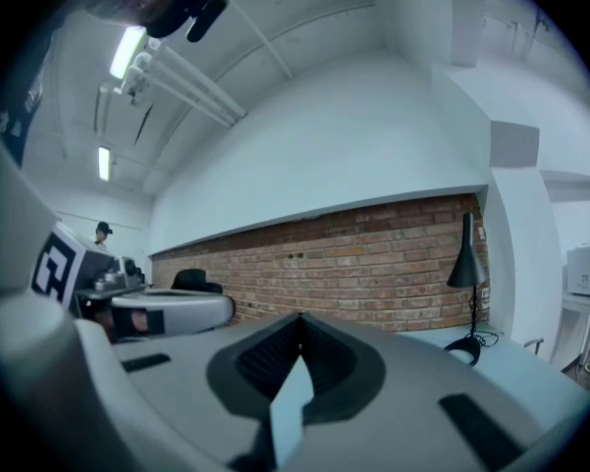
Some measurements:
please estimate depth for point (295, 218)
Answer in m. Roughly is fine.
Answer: 0.85 meters
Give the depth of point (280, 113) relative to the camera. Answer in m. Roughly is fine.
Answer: 1.04 meters
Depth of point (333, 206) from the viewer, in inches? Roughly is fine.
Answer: 27 inches
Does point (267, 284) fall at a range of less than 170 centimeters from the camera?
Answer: Yes
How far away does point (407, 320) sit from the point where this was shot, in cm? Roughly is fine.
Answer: 53 centimeters
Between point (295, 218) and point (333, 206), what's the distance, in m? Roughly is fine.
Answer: 0.24 meters
